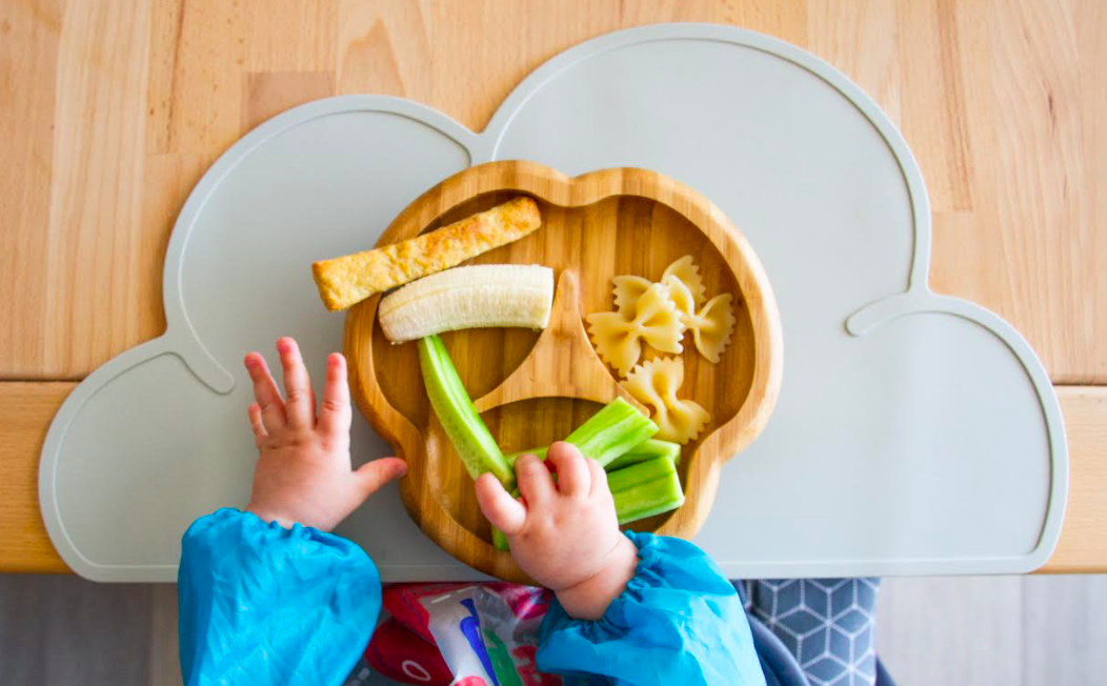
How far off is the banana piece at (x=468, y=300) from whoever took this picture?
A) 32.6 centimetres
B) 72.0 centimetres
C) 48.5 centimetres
C
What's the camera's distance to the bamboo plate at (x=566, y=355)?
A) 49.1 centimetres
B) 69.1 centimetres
A
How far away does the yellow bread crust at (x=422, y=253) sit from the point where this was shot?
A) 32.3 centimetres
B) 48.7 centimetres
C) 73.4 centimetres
B
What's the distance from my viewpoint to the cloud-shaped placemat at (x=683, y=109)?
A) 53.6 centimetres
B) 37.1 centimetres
A
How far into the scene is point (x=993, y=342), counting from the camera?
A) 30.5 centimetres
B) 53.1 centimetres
B
